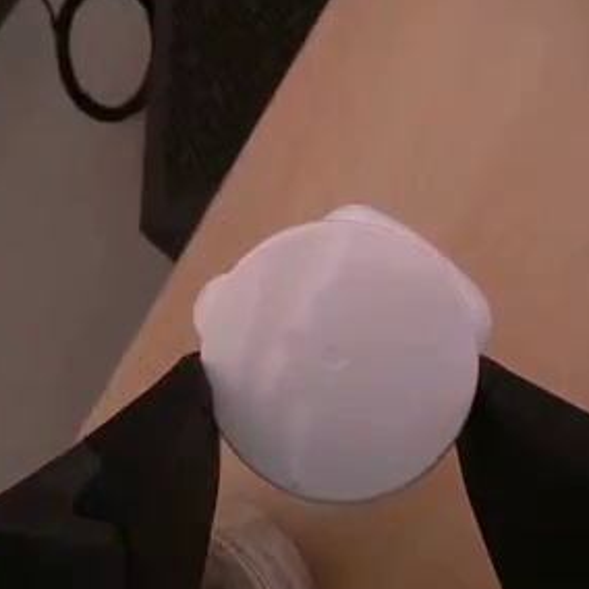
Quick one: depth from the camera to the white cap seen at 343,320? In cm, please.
about 9.7 centimetres
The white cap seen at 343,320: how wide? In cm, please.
about 4.1 centimetres
